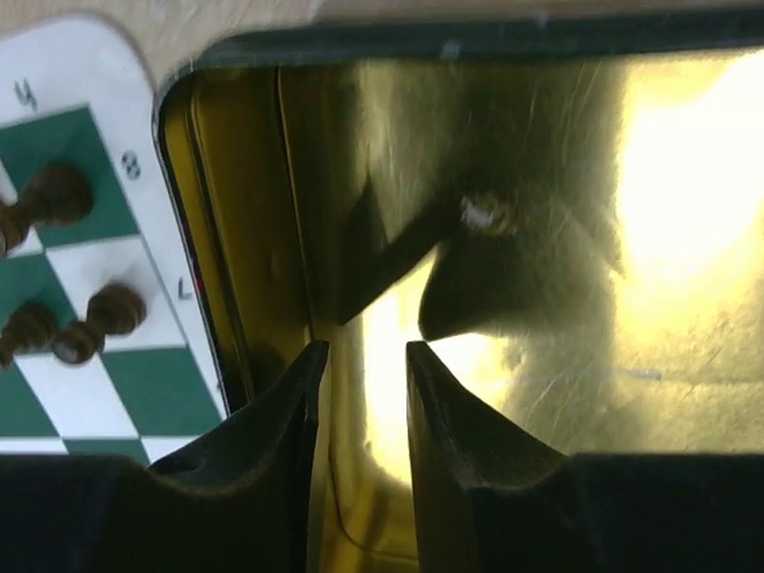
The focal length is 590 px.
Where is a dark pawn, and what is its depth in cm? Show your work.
Pixel: (117, 312)
Edge pixels: (64, 362), (133, 293)
Span in the image = √((133 − 64)² + (362 − 293)²) = 98 px
Real span ≈ 2.8 cm
Depth = focal length × real span / span in the image = 590 × 2.8 / 98 = 16.9 cm
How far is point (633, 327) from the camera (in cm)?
14.3
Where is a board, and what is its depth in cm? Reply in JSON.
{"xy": [34, 99], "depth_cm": 15.4}
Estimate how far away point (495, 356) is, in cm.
15.7
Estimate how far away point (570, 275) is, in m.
0.141
